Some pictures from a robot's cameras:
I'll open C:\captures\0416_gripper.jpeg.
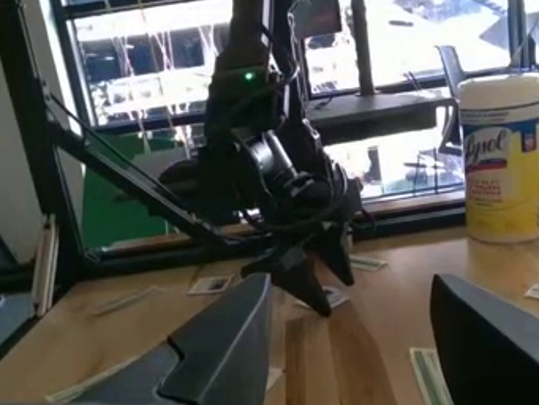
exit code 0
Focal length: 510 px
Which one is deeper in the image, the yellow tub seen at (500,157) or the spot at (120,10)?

the spot at (120,10)

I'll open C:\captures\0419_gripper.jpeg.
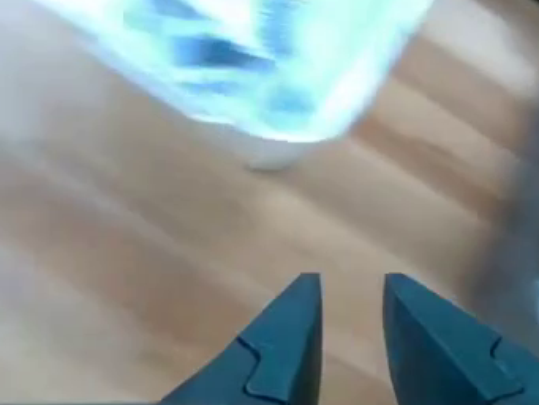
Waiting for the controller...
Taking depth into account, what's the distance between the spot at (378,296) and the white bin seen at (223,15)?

~16.5 cm

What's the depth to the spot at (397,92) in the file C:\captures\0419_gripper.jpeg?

~27.9 cm

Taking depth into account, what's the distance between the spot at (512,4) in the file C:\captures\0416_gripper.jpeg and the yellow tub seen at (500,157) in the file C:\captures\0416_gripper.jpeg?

~333.1 cm

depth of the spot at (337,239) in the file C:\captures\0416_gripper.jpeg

~59.8 cm

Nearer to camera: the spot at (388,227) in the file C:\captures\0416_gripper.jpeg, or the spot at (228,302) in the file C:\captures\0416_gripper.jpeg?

the spot at (228,302) in the file C:\captures\0416_gripper.jpeg

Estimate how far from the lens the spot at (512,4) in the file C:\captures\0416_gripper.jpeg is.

~336.3 cm

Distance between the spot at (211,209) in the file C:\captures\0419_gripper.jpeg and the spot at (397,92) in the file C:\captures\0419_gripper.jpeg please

~12.1 cm

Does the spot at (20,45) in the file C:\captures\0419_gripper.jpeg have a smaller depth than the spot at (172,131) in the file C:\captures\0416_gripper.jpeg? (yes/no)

yes

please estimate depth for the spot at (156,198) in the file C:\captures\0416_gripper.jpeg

~78.7 cm

